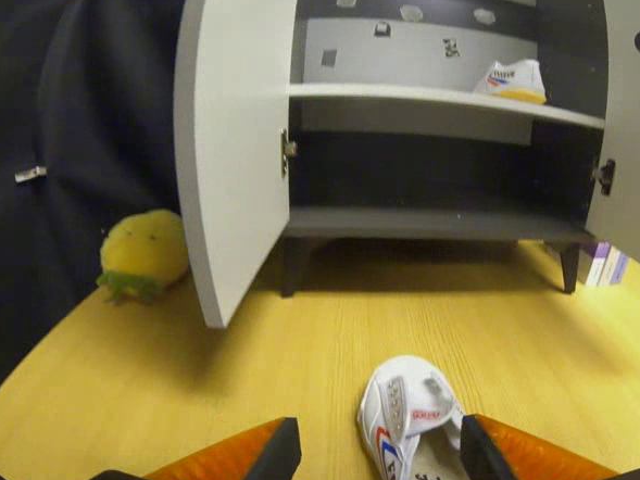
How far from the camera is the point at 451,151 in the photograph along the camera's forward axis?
2.126ft

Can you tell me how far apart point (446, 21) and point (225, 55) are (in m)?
0.585

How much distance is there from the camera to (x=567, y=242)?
40.9 centimetres

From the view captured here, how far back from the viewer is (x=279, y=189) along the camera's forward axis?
1.356ft

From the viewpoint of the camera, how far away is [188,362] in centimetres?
37.8

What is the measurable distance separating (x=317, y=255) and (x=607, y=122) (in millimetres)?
553

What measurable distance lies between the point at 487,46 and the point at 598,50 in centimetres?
26.1

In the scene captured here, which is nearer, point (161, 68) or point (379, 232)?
point (379, 232)

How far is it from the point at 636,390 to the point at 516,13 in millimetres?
819

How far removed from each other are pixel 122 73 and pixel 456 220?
895mm

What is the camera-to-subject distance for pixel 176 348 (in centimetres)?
40.2

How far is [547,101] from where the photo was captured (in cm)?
53.6

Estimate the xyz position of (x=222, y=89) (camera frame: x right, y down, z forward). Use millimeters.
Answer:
(-71, -117, 214)

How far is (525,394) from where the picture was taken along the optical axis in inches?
11.40

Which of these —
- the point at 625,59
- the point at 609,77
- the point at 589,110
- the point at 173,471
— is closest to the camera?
the point at 173,471

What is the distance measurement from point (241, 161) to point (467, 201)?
1.371 feet

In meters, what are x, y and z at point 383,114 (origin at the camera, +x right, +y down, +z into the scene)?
(0.115, -0.282, 0.635)

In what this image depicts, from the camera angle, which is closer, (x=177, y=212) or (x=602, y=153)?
(x=602, y=153)

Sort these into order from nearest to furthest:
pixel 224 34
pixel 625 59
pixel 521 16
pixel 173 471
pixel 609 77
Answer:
1. pixel 173 471
2. pixel 224 34
3. pixel 625 59
4. pixel 609 77
5. pixel 521 16

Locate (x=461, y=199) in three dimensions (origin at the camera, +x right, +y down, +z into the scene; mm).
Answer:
(240, -82, 557)

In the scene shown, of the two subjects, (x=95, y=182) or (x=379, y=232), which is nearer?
(x=379, y=232)

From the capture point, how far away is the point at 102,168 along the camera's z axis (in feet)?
2.596

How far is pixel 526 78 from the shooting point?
36.7cm
